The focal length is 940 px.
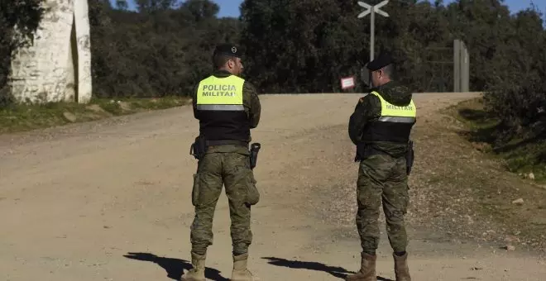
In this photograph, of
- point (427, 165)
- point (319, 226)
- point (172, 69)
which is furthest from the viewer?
point (172, 69)

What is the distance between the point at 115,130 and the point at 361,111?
10902 millimetres

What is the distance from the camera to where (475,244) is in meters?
9.50

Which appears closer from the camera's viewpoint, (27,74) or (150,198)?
(150,198)

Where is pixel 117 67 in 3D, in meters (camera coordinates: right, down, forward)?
(-7.17, -3.39, 43.38)

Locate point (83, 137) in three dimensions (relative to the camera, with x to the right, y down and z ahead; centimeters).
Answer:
(-341, -5, 1683)

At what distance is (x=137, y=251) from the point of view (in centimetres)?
908

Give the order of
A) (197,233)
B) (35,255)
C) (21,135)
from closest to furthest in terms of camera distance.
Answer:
(197,233)
(35,255)
(21,135)

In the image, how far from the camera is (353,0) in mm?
44906

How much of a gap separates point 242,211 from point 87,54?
587 inches

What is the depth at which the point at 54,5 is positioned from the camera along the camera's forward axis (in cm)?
2020

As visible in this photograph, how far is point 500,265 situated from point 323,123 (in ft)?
31.2

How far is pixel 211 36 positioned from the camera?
6438 cm

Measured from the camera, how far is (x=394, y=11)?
147 feet

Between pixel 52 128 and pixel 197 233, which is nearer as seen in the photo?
pixel 197 233

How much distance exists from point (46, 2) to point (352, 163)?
9293 mm

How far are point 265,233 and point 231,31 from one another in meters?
52.4

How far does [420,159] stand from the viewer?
13812 millimetres

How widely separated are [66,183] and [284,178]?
303 cm

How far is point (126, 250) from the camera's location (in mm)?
9117

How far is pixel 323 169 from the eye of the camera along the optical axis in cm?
1367

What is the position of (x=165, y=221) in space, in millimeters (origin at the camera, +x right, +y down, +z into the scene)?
(-1258, 957, 11008)

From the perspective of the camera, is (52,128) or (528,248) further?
(52,128)
